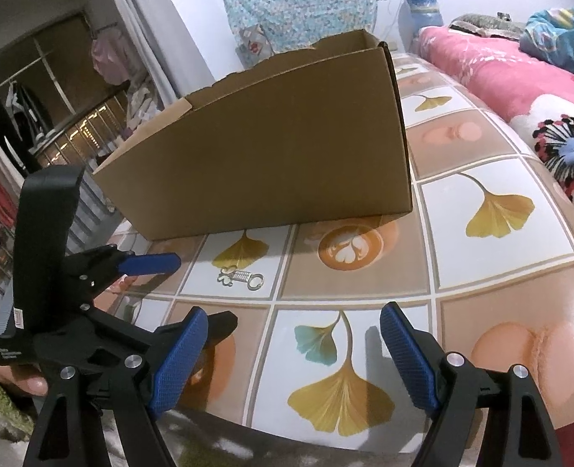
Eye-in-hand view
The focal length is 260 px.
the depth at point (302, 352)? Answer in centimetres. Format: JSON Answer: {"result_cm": 13.0}
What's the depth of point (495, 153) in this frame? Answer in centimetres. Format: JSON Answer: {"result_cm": 14.4}
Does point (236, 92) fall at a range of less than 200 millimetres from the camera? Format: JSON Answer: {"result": true}
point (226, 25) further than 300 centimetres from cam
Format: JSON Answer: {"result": false}
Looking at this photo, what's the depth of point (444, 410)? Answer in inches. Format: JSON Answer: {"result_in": 1.9}
